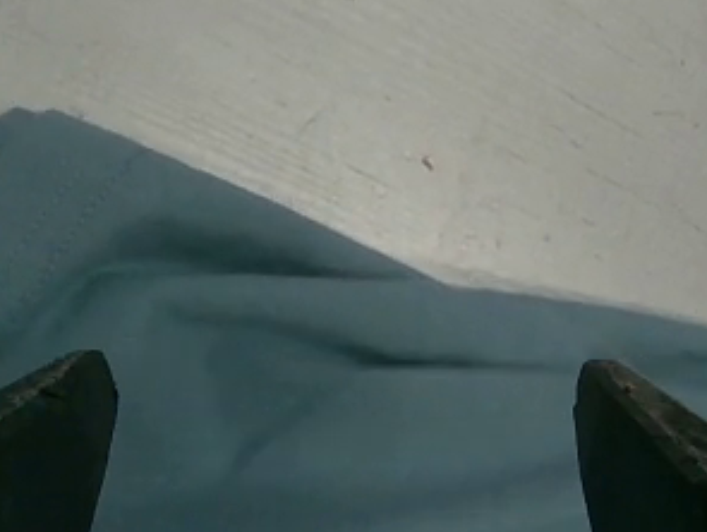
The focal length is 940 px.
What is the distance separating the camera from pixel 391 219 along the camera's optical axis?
245 millimetres

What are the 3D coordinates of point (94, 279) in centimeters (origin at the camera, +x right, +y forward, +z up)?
(-5.9, 21.7, -0.3)

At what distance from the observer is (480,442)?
24.4 centimetres

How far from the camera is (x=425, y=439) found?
23.9 centimetres

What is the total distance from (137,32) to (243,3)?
2.7 cm

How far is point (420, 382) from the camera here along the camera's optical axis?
239 mm

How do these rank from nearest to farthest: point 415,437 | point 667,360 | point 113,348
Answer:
point 113,348, point 415,437, point 667,360

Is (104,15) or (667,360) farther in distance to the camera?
(667,360)

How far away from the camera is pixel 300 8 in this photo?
0.237 m

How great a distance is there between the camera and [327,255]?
237 millimetres

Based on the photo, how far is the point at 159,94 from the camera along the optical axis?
0.225 metres

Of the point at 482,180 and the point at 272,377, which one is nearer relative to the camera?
the point at 272,377

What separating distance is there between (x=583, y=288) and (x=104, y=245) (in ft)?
0.429

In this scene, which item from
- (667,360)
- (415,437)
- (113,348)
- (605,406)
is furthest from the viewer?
(667,360)

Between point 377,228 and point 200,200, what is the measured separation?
0.153 ft

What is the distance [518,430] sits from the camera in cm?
24.8

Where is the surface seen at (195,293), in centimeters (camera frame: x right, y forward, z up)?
(-3.7, 22.3, -0.7)

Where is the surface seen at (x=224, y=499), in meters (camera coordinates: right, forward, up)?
(-0.031, 0.225, -0.056)

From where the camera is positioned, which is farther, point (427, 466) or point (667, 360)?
point (667, 360)

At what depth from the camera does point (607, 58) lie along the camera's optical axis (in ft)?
0.873

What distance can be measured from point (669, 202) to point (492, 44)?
71mm

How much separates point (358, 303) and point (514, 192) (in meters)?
0.056

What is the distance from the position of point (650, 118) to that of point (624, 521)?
177 millimetres
